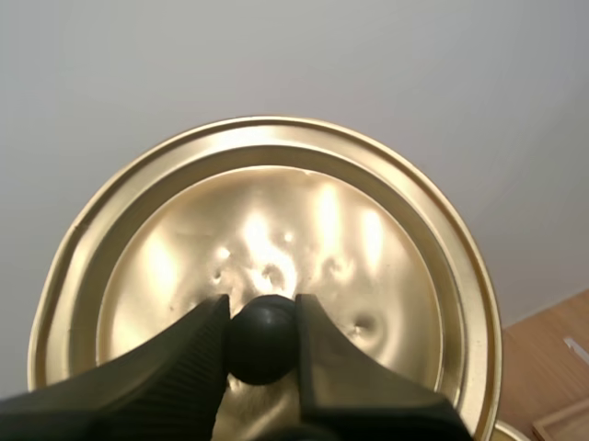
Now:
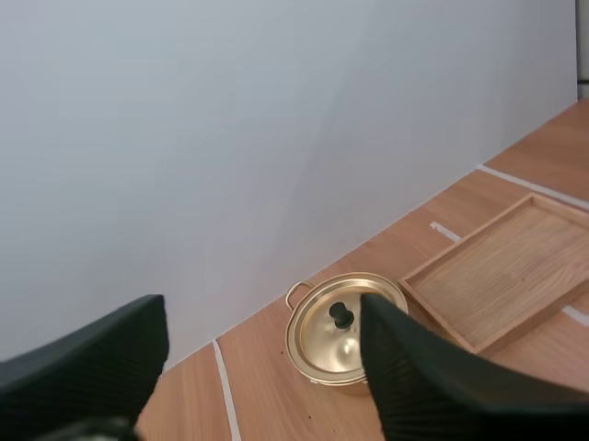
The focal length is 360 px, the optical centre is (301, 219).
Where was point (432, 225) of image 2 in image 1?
[566, 342]
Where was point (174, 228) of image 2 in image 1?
hidden
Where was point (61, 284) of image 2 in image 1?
hidden
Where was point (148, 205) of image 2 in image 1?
hidden
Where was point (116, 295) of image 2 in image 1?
hidden
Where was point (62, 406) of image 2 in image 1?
on the gripper
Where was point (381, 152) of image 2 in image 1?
[521, 256]
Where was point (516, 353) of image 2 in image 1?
out of view
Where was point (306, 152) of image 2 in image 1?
hidden
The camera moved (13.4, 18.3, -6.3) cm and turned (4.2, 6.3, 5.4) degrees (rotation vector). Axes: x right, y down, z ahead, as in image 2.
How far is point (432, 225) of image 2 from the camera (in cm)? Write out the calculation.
In image 1: (566, 342)
Lens distortion: small
With the camera's turn undone = (566, 342) rotated by (-4.2, -6.3, -5.4) degrees = (526, 339)
Shift in y = 339 - 225 = 114 px
Pixels from centre = 339 - 219 = 120 px
Depth = (focal length * move down - pixels from centre * move ahead) / shift = (360 * 18.3 - 120 * (-6.3)) / 114 = (6588 - (-756)) / 114 = 7344 / 114 = 64.4 cm
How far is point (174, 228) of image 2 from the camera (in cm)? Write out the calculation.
In image 1: hidden, so can't triangulate
Depth by eye ≈ 55.0 cm
